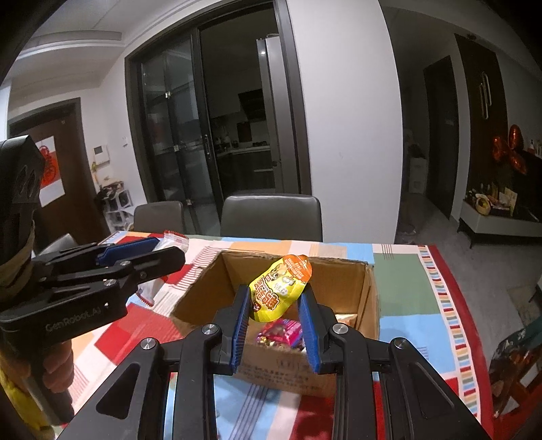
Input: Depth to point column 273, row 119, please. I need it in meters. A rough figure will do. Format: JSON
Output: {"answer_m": 1.40}
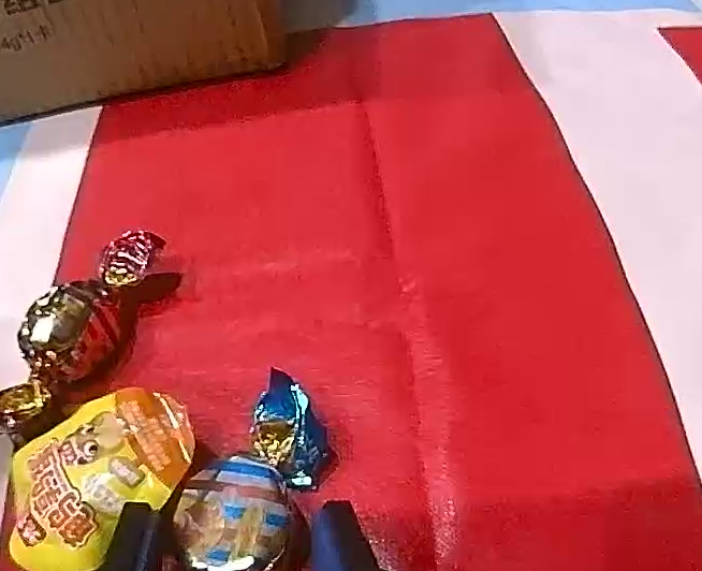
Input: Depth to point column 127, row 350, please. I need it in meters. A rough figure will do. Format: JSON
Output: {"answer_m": 0.16}
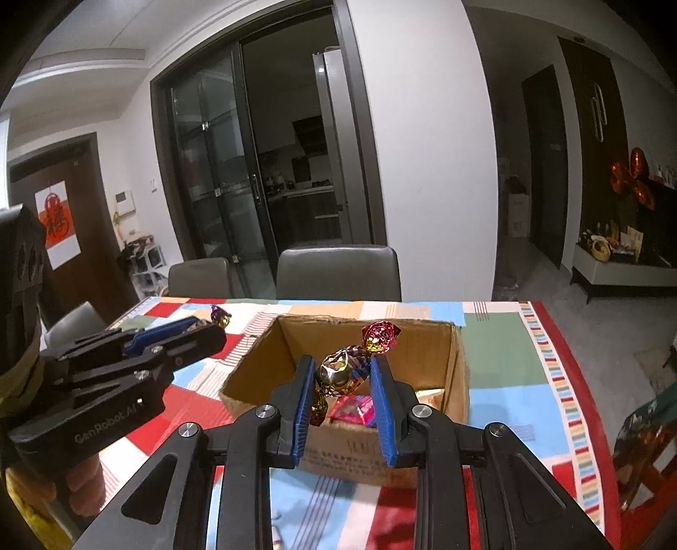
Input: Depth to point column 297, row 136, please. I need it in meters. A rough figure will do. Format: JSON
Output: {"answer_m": 3.11}
